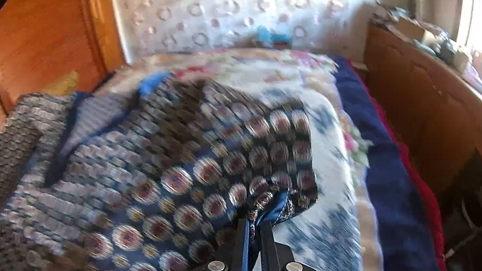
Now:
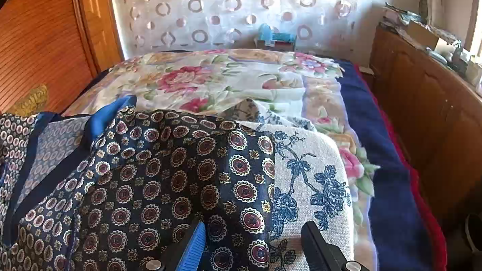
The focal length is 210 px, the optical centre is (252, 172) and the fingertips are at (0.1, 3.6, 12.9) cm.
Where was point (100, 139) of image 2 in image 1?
[152, 97]
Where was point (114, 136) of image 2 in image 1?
[164, 94]
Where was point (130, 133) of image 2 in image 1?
[178, 94]
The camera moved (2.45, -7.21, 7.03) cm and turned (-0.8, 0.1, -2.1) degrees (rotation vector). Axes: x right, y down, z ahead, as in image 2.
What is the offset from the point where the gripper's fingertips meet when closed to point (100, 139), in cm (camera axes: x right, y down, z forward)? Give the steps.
In image 1: (152, 97)
Lens distortion: too large to triangulate
Estimated depth ~ 16.5 cm
Right of the camera ~ -15.1 cm
Down from the camera ~ -3.3 cm
Offset = (right, down, depth) - fingertips = (-15.1, -3.3, 16.5) - (0.1, 3.6, 12.9) = (-15.2, -6.9, 3.6) cm
If I closed now, would that point be between the fingertips? no
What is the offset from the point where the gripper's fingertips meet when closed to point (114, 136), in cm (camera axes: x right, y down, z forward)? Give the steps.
In image 1: (164, 94)
Lens distortion: too large to triangulate
Estimated depth ~ 16.8 cm
Right of the camera ~ -13.4 cm
Down from the camera ~ -3.5 cm
Offset = (right, down, depth) - fingertips = (-13.4, -3.5, 16.8) - (0.1, 3.6, 12.9) = (-13.5, -7.1, 3.9) cm
If I closed now, would that point be between the fingertips? no
